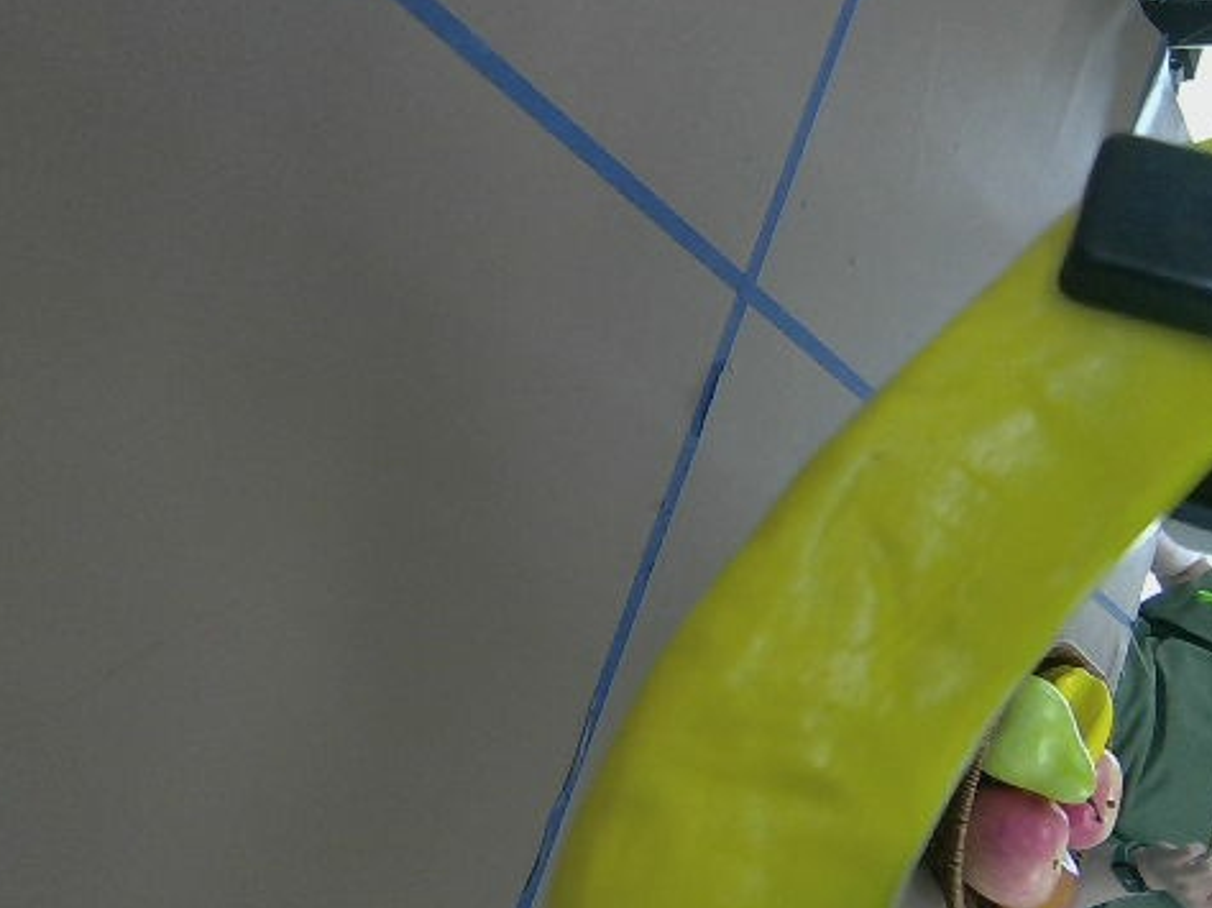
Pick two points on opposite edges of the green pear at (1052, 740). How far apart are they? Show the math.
True size ≈ 6.1 cm
Opposite edges: (1030, 789), (1068, 708)
Size in the image = √((1068 - 1030)² + (789 - 708)²) = 89 px
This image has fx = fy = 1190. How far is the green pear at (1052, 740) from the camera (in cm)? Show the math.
Depth = focal length × true size / size in the image = 1190 × 6.1 / 89 = 81.6 cm
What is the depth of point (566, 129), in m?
0.46
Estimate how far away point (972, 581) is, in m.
0.15
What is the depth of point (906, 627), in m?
0.15
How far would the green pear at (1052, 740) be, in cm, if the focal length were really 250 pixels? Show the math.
Depth = focal length × true size / size in the image = 250 × 6.1 / 89 = 17.1 cm
